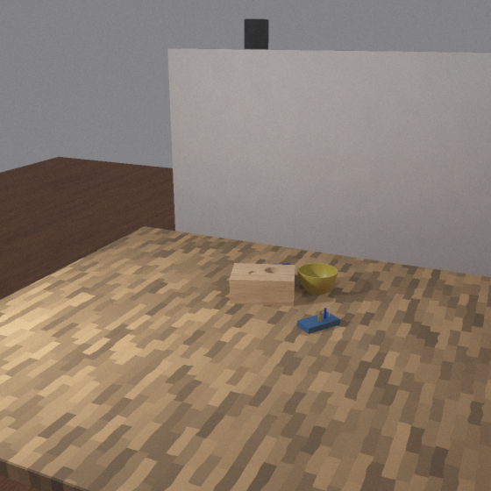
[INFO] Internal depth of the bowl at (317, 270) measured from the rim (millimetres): 46
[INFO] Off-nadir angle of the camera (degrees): 70
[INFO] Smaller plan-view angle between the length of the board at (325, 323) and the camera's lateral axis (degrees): 30
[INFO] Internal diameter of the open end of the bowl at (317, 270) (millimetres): 82
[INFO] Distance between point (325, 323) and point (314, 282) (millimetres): 145
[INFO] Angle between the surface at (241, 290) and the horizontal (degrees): 90
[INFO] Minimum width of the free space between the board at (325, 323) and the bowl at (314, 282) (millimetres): 95
